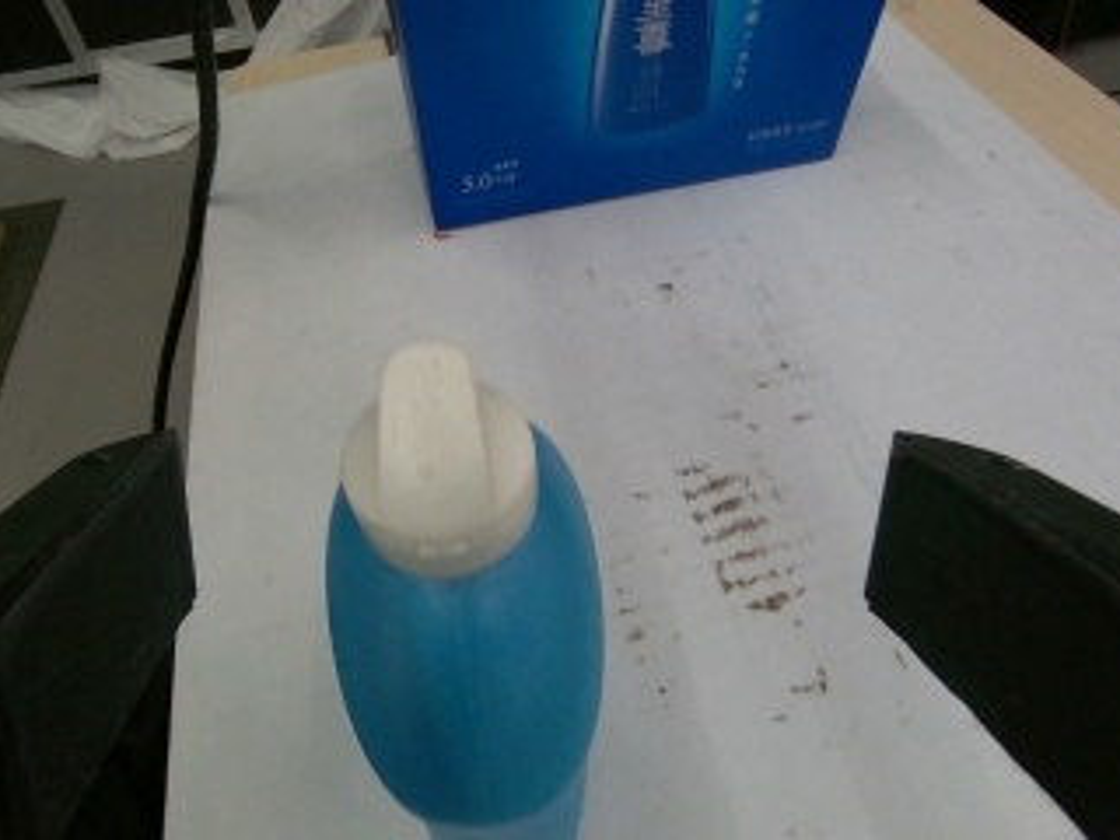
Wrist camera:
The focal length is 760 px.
gripper opening for the white cap	31 mm.
the white cap z distance from camera	119 mm.
the bottle seen at (460, 561) or the blue box nearer camera	The bottle.
